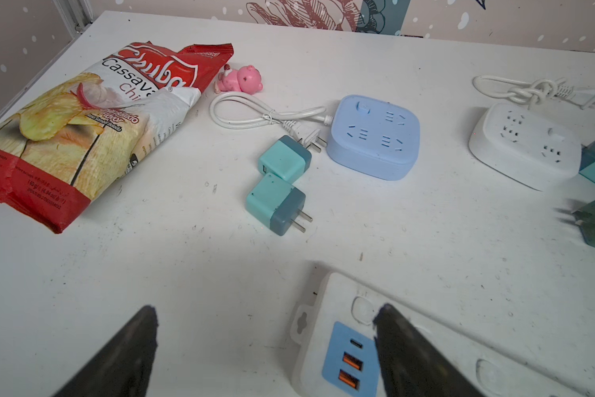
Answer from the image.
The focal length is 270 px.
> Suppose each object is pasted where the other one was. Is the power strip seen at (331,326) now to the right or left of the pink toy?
left
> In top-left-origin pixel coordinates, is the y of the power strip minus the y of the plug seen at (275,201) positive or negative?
positive
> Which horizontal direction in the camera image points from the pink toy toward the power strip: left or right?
right
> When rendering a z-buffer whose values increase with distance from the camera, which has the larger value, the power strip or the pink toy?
the pink toy
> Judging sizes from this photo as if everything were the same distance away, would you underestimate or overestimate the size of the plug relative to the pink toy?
overestimate
